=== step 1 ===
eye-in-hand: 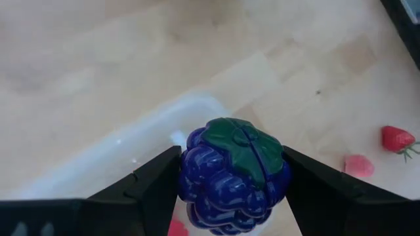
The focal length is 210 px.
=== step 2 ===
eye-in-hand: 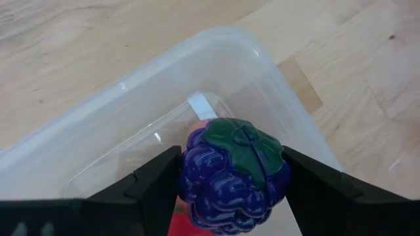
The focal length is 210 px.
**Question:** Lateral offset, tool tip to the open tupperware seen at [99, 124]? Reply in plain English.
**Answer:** About 8.8 cm left.

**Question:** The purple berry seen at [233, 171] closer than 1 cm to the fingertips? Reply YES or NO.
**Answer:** NO

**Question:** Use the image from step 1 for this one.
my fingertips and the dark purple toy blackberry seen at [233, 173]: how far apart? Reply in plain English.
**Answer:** About 3.3 cm.

